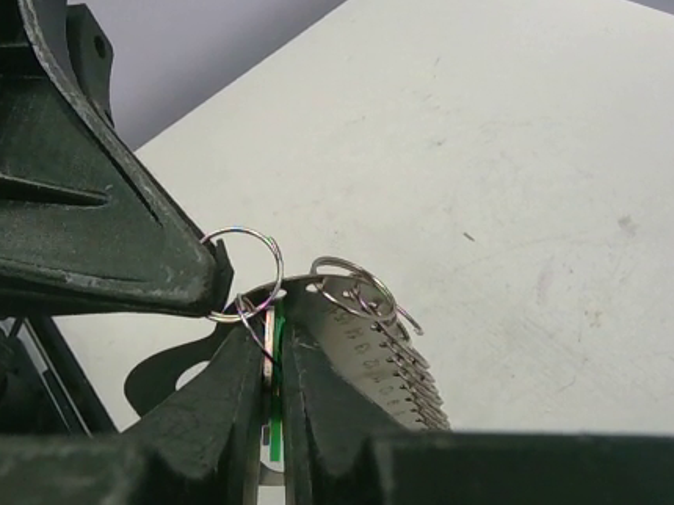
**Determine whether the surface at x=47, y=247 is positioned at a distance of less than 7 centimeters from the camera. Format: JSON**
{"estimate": false}

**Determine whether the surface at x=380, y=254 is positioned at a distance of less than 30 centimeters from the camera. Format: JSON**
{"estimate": false}

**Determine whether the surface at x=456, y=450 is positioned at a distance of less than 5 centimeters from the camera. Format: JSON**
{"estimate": true}

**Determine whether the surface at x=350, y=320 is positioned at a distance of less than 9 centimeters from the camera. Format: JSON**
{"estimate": false}

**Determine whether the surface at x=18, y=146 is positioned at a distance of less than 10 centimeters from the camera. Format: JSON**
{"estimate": false}

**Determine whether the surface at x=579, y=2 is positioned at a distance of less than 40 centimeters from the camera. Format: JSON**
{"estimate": false}

